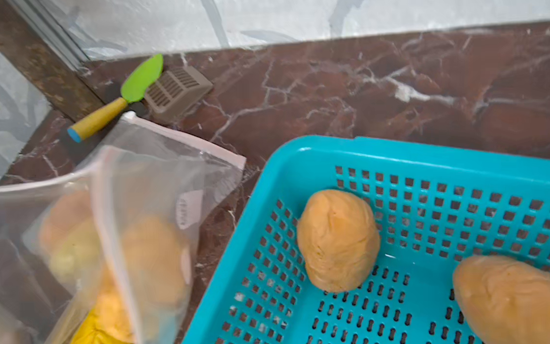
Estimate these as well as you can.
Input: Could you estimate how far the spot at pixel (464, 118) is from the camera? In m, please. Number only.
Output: 0.353
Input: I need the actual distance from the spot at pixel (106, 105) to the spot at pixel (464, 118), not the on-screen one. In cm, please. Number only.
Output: 51.4
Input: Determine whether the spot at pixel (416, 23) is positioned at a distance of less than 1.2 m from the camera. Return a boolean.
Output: true
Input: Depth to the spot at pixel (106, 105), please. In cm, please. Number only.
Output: 54.5
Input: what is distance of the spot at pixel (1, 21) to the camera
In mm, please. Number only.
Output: 432
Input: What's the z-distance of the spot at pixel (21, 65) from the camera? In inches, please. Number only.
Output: 18.2
